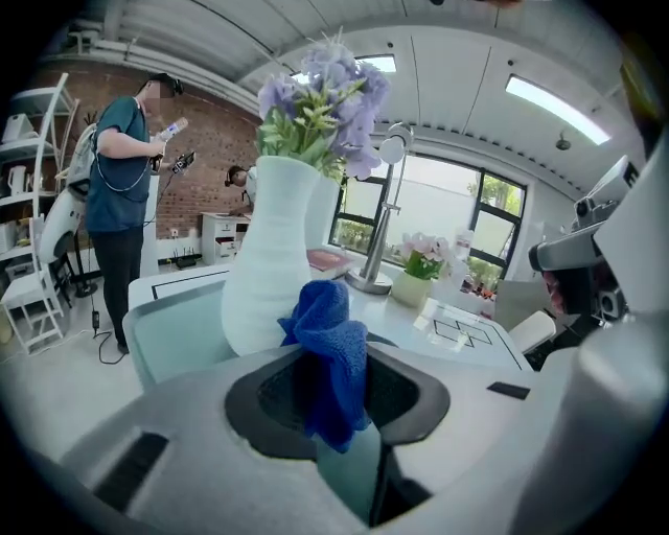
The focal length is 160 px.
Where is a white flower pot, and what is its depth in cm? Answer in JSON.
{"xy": [270, 272], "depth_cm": 13.0}
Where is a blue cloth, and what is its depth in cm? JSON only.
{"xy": [319, 324], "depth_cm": 8.4}
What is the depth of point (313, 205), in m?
3.174
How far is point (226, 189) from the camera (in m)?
2.073
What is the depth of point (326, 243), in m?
3.304
